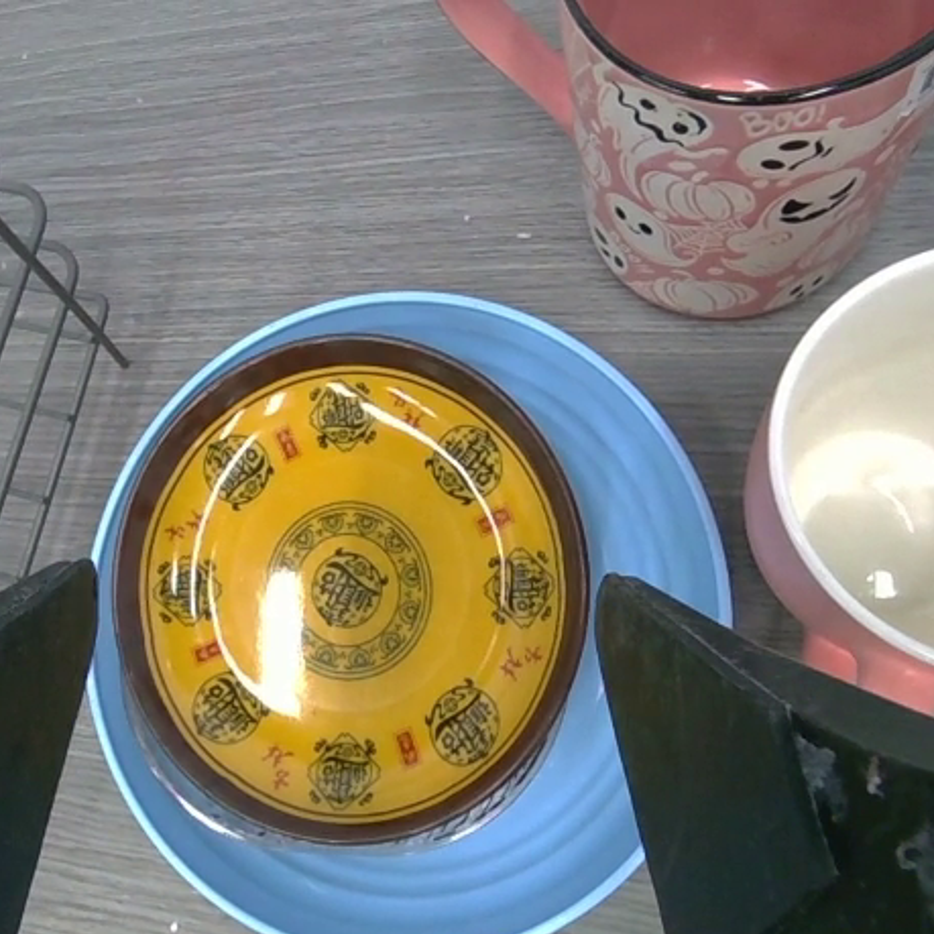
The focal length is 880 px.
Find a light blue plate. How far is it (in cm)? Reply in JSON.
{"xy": [438, 906], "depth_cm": 24.5}
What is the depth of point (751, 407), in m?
0.268
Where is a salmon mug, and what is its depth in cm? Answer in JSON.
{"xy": [743, 106], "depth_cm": 16.8}
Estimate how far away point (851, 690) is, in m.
0.095
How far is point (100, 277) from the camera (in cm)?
35.0
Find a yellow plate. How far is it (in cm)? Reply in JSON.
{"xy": [348, 574], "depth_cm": 27.4}
